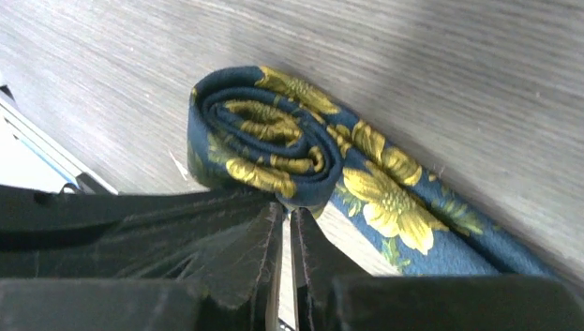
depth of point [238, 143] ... 141 mm.
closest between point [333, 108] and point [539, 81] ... Point [539, 81].
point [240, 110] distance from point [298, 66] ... 29 mm.
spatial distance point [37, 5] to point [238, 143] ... 245 mm.
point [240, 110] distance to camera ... 151 mm.
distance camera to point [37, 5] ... 288 mm.
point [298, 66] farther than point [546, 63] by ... 55 mm.
